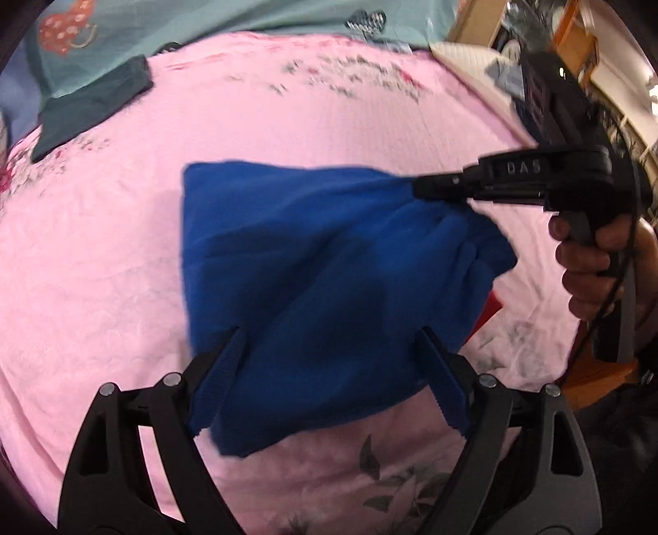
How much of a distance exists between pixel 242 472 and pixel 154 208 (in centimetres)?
22.3

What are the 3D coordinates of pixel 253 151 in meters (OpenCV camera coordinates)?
(-0.079, -0.117, 0.239)

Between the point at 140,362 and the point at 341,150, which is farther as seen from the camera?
the point at 341,150

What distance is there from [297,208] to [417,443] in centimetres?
17.2

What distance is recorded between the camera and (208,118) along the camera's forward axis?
255 mm

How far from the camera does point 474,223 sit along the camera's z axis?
0.479 feet

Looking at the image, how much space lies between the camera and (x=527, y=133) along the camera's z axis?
0.44 meters

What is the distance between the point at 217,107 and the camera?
268 mm

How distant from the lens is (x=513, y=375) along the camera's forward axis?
6.18 inches

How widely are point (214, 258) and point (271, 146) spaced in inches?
6.55

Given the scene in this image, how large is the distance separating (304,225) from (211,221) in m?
0.06

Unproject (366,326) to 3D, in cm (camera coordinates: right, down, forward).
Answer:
(1.8, 3.1, 11.8)

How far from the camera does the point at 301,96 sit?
1.013 ft

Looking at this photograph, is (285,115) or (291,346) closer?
(291,346)

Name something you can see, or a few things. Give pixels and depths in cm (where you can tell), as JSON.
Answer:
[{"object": "pink bedsheet", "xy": [103, 254]}, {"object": "blue pants", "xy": [330, 280], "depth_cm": 12.7}]

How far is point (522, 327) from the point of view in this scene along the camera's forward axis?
185mm

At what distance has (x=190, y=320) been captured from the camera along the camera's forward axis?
4.80 inches

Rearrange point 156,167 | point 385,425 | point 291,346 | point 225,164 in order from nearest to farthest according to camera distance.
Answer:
point 291,346, point 385,425, point 225,164, point 156,167
